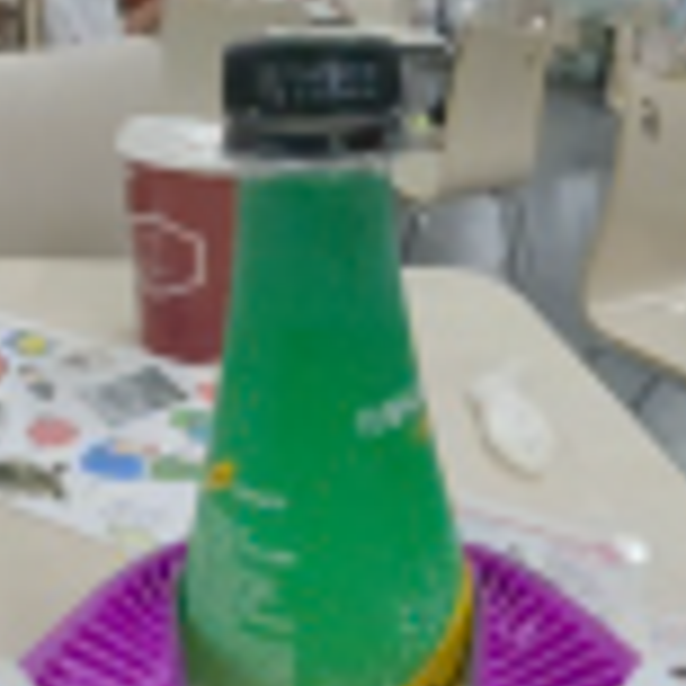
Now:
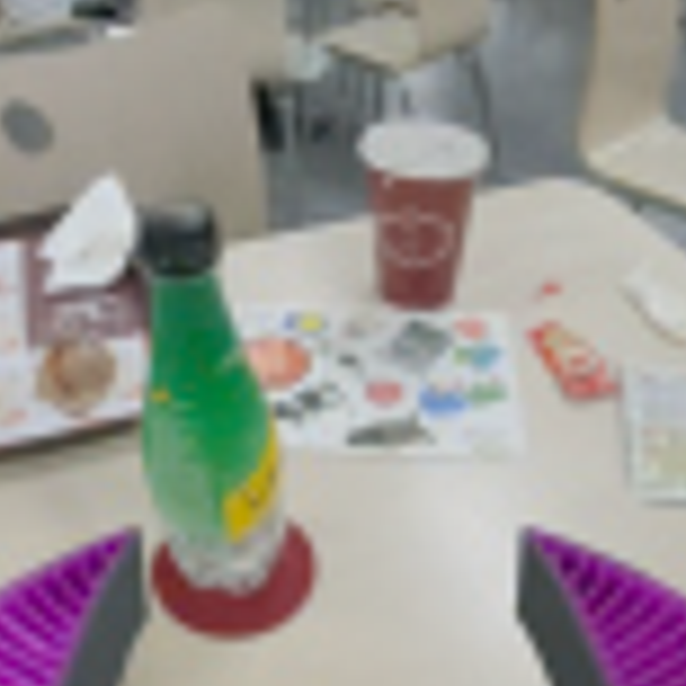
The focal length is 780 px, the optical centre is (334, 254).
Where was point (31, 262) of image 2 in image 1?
out of view
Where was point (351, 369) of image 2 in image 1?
[37, 398]
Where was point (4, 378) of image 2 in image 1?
out of view
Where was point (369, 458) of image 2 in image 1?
out of view
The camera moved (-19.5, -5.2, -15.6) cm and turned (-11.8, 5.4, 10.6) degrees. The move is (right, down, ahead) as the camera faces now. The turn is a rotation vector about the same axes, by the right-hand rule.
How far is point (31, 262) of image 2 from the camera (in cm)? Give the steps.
In image 1: out of view, so can't triangulate
Depth ~ 64.0 cm
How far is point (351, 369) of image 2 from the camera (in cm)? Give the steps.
In image 1: (37, 398)
Lens distortion: too large to triangulate
Depth ~ 53.4 cm
